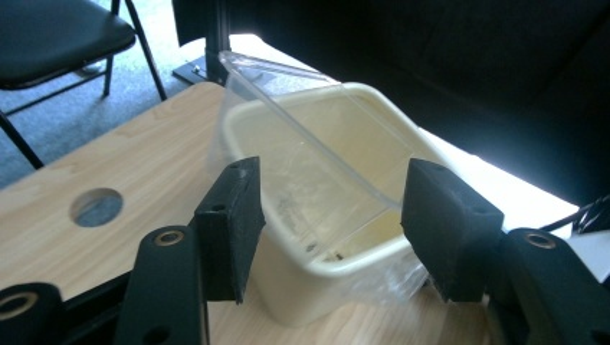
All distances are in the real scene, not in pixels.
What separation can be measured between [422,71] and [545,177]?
0.568 meters

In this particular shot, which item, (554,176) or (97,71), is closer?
(554,176)

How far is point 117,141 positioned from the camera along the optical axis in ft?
1.266

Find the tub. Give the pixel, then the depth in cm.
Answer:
[310,286], 19.0 cm

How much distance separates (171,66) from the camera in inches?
57.55

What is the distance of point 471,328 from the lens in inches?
12.43

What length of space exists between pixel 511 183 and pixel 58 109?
1.722 m

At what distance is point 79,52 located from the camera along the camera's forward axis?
0.760 m

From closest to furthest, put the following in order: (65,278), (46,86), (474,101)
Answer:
1. (65,278)
2. (474,101)
3. (46,86)

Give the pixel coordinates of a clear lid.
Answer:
(302, 144)

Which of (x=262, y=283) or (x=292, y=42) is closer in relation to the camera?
(x=262, y=283)

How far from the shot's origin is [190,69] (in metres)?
1.453

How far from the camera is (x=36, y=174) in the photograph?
339mm

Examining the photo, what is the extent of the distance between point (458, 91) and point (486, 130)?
174mm

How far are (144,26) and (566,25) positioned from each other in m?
1.772

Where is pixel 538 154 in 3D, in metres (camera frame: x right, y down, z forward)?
(0.787, -0.062, 1.044)

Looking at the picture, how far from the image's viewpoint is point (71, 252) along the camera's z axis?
29.3 cm

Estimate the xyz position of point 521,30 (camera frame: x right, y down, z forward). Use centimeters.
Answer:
(60.7, -39.9, 86.9)

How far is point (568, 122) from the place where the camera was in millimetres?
940
